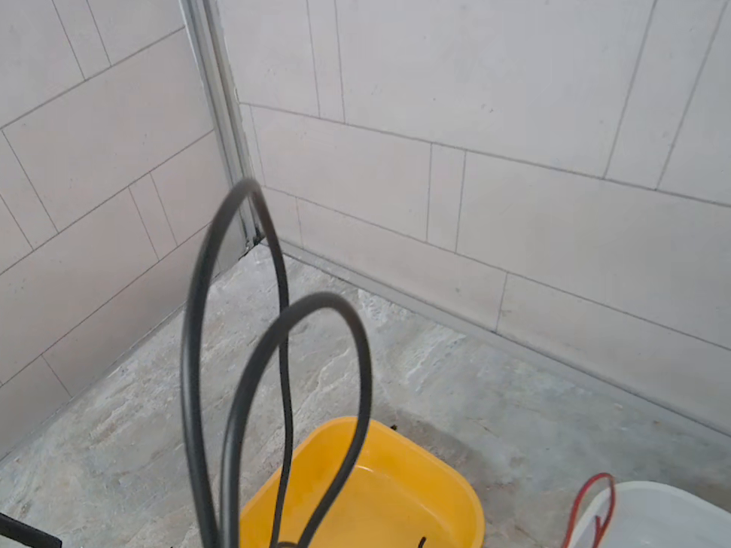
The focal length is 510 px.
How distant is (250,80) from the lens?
0.680m

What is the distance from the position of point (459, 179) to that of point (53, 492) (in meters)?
0.550

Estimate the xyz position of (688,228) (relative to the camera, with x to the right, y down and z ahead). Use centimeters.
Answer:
(24.4, -2.9, 49.1)

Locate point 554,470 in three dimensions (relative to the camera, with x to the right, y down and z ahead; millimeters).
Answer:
(166, 174, 516)

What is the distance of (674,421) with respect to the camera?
1.831 ft

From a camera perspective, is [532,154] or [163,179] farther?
[163,179]

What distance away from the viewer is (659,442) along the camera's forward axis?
1.768 feet

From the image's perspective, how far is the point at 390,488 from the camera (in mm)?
492

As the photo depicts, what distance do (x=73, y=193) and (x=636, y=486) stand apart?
24.71 inches

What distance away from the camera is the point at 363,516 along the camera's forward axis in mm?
475

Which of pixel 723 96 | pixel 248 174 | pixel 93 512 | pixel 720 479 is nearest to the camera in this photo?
pixel 723 96

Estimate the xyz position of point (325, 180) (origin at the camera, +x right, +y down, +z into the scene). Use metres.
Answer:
(-0.062, -0.114, 0.701)

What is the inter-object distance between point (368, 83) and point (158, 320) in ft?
1.434

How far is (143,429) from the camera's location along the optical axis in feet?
1.797

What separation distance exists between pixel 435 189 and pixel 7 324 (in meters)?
0.532

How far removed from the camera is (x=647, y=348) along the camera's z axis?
0.570 m

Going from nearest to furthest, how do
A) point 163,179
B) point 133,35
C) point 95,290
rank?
point 133,35 < point 95,290 < point 163,179

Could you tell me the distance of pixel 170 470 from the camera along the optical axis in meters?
0.510

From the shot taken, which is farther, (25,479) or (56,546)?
(25,479)

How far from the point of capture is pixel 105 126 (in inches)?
23.03

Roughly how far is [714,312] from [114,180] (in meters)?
0.634

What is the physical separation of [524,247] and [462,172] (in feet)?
0.314

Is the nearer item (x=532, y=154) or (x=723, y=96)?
(x=723, y=96)
